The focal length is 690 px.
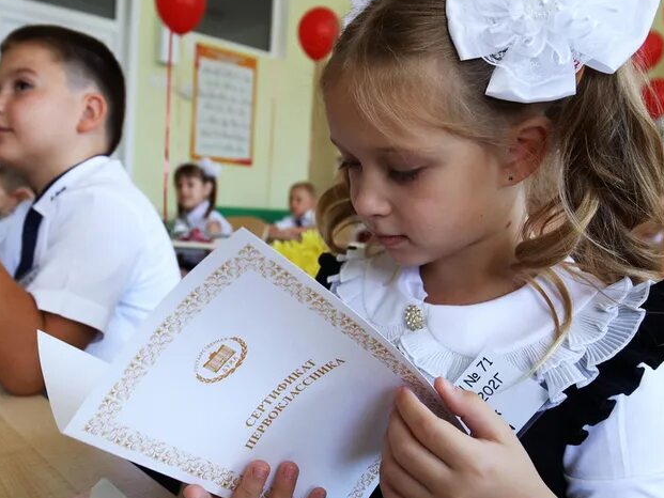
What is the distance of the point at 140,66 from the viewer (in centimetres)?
442

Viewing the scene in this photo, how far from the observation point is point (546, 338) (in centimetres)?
58

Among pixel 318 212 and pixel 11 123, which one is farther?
pixel 11 123

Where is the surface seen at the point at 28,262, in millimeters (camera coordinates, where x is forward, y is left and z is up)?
(1118, 483, -22)

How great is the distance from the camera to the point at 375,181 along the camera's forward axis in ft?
1.99

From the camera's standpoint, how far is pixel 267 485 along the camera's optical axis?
0.50m

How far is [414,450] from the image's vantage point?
1.40 ft

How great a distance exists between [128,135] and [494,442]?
14.0ft

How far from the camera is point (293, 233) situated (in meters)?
3.53

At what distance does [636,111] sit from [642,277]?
0.16 meters

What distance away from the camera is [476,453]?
417 mm

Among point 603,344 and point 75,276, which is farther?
point 75,276

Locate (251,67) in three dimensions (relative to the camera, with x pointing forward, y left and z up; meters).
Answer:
(5.10, 0.58, 1.32)

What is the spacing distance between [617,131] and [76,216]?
2.42ft

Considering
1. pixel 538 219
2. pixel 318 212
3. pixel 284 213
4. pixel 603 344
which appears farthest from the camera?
pixel 284 213

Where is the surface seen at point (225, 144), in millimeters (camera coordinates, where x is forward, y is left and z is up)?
(5020, 765, 748)

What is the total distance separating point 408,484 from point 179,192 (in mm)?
3950

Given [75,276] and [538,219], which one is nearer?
[538,219]

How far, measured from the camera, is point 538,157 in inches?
25.3

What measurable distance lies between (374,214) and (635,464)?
0.30 metres

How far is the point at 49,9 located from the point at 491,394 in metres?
4.20

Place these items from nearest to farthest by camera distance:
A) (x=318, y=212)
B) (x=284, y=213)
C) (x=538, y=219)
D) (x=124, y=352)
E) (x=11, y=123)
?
1. (x=124, y=352)
2. (x=538, y=219)
3. (x=318, y=212)
4. (x=11, y=123)
5. (x=284, y=213)

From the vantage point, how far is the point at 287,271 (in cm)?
40
